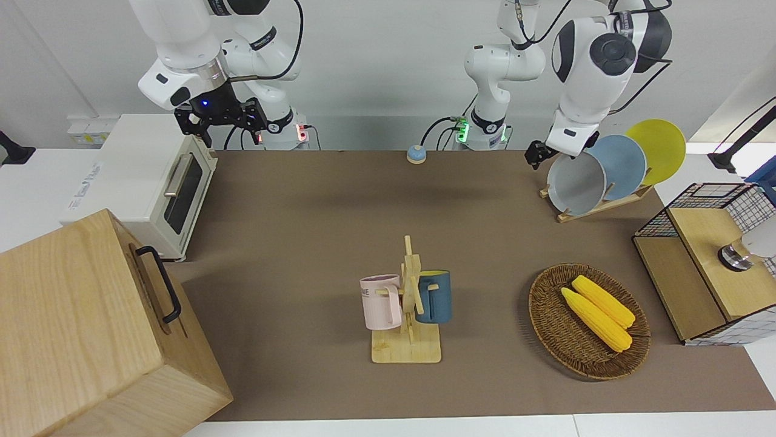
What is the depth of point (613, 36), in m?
0.58
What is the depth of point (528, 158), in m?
0.85
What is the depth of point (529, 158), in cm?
85.2
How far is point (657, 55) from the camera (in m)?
0.64
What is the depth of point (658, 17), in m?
0.62
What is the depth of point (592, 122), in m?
0.68
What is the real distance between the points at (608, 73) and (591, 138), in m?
0.26
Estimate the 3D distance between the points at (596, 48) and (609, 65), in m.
0.03
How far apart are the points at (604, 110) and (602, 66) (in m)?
0.11
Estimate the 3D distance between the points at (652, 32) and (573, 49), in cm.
12.5
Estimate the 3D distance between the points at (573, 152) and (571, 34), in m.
0.20
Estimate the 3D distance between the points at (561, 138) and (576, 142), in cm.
2.8
